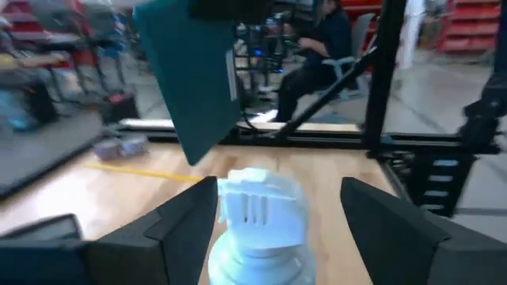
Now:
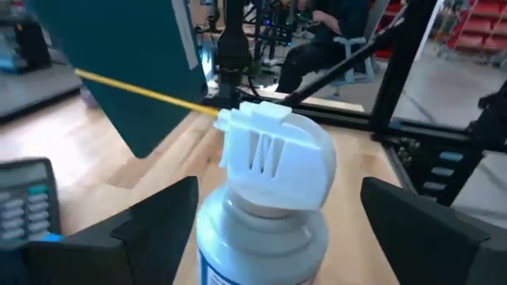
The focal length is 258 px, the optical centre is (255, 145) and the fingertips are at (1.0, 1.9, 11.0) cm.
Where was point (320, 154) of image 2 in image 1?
[295, 203]
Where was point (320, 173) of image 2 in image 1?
[297, 217]
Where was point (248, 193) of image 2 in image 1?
[246, 240]
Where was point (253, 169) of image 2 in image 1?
[247, 221]
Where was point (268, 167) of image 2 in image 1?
[259, 218]
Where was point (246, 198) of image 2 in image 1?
[246, 244]
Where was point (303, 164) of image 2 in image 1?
[283, 212]
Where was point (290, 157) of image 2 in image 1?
[274, 208]
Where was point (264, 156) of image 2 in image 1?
[254, 210]
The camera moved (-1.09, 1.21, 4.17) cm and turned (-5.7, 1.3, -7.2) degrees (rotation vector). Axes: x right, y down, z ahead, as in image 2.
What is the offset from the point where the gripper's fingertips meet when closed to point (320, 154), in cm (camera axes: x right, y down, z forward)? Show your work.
Match in image 1: (295, 203)
Lens distortion: small
Without the rotation = (295, 203) rotated by (5.7, -1.3, 7.2) degrees = (283, 181)
Disparity in x = 283 - 320 = -37 px
Pixels from centre = 283 - 255 = 28 px
Depth = (focal length * move right - pixels from centre * move ahead) / disparity = (258 * (-1.09) - 28 * 4.17) / (-37) = (-281.22 - 116.76) / (-37) = -397.98 / (-37) = 10.8 cm
Right of the camera = (x - centre x) * depth / focal length = (320 - 255) * 10.8 / 258 = 2.7 cm
Down from the camera = (y - centre y) * depth / focal length = (154 - 145) * 10.8 / 258 = 0.4 cm
Offset = (right, down, depth) - fingertips = (2.7, 0.4, 10.8) - (1.0, 1.9, 11.0) = (1.7, -1.5, -0.2) cm
Would the fingertips close on that exact spot? maybe
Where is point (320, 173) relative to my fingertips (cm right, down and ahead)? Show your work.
Match in image 1: (297, 217)
Lens distortion: small
Without the rotation = (297, 217) rotated by (5.7, -1.3, 7.2) degrees = (283, 194)
Disparity in x = 283 - 320 = -37 px
Pixels from centre = 283 - 255 = 28 px
Depth = (focal length * move right - pixels from centre * move ahead) / disparity = (258 * (-1.09) - 28 * 4.17) / (-37) = (-281.22 - 116.76) / (-37) = -397.98 / (-37) = 10.8 cm
Right of the camera = (x - centre x) * depth / focal length = (320 - 255) * 10.8 / 258 = 2.7 cm
Down from the camera = (y - centre y) * depth / focal length = (173 - 145) * 10.8 / 258 = 1.2 cm
Offset = (right, down, depth) - fingertips = (2.7, 1.2, 10.8) - (1.0, 1.9, 11.0) = (1.7, -0.7, -0.2) cm
Would the fingertips close on that exact spot? yes
